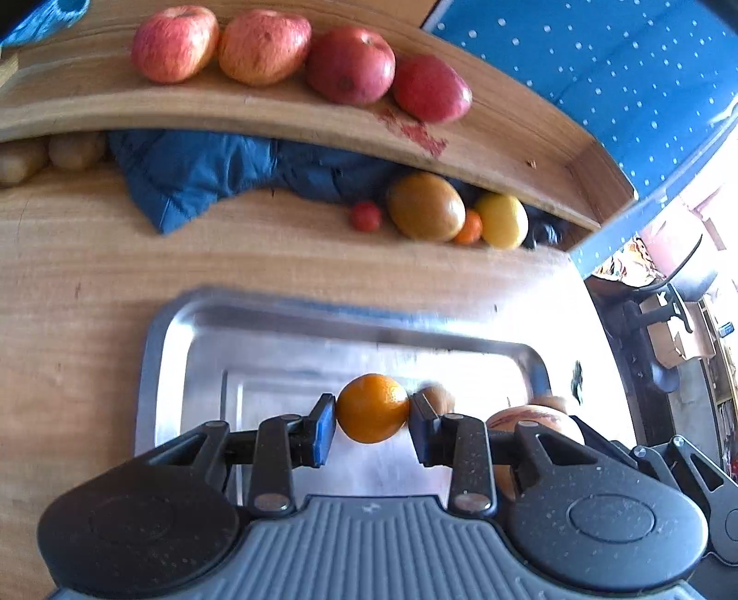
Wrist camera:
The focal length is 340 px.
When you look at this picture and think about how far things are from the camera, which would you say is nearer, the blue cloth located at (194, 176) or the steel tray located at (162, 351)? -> The steel tray
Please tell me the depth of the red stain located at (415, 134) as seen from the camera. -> 24.9 cm
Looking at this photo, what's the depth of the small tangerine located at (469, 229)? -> 29.2 cm
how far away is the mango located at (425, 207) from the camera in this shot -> 25.5 cm
